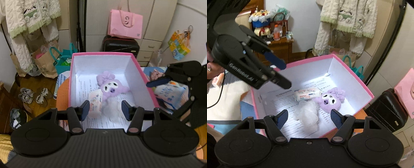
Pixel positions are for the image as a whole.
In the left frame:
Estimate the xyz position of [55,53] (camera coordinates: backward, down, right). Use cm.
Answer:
(-87.9, -26.6, -50.3)

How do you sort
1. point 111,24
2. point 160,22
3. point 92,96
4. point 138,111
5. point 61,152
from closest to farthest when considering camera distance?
point 61,152, point 138,111, point 92,96, point 111,24, point 160,22

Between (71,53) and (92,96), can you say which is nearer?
(92,96)

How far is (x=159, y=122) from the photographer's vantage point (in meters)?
0.064

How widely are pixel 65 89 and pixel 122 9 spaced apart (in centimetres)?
88.0

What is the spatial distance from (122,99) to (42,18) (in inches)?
30.61

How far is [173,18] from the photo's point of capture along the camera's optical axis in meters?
0.809

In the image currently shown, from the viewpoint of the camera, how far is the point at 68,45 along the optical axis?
108.4 cm

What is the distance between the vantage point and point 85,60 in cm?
31.6

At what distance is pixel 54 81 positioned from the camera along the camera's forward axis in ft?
3.597

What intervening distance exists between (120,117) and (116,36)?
820mm

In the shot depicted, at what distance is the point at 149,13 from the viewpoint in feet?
2.533

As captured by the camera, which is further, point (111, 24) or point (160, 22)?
point (160, 22)

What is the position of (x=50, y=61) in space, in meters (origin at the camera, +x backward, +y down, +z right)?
(-0.825, -0.176, -0.530)

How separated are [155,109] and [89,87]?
0.272 m

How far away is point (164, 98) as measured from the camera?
0.279 metres

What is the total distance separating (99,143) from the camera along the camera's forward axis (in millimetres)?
46

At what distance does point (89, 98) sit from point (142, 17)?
0.897m

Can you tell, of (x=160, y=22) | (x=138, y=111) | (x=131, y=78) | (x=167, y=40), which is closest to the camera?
(x=138, y=111)

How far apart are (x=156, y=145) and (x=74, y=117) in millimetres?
70

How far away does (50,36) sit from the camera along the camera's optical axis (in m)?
0.839

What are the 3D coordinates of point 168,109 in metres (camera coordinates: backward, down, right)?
(-0.307, 0.119, 0.255)
